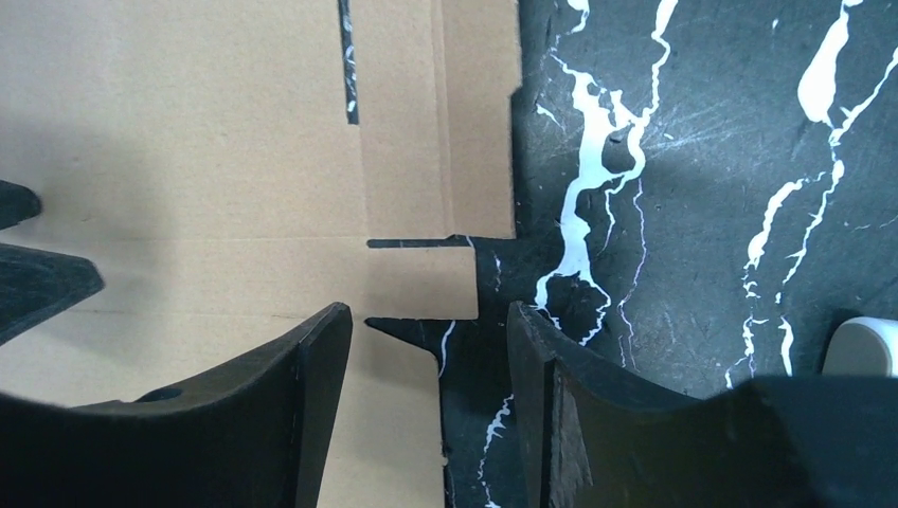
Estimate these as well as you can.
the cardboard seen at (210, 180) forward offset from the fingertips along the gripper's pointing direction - 5.8 cm
